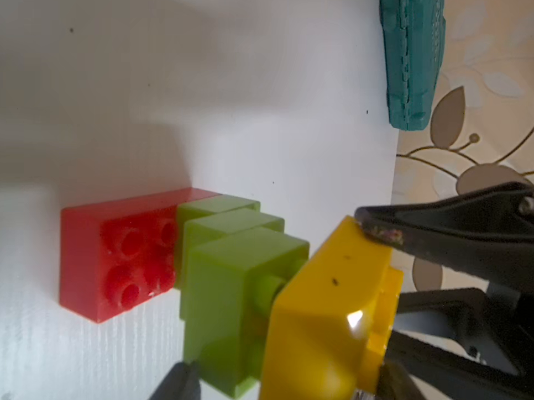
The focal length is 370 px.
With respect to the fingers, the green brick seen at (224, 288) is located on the left.
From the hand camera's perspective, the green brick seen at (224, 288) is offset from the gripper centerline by 2 cm up.
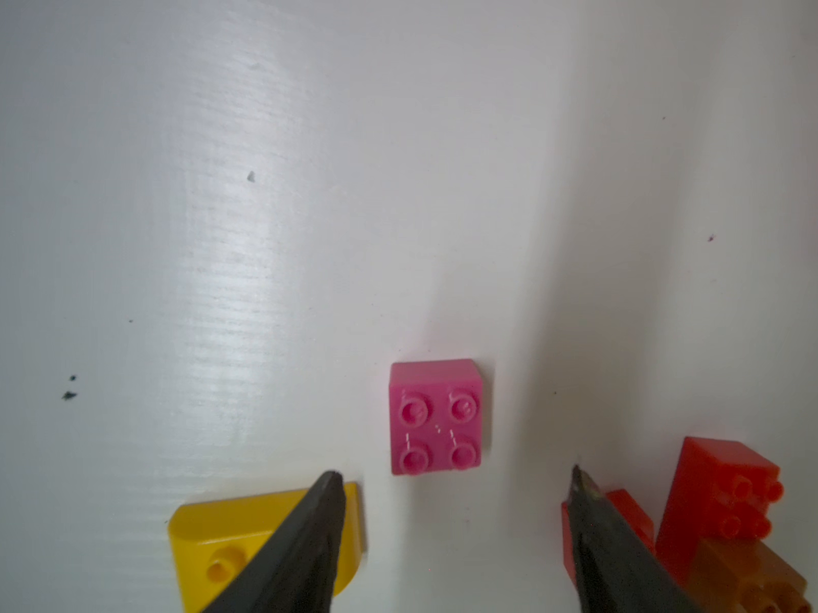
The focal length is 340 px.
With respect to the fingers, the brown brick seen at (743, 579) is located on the right.
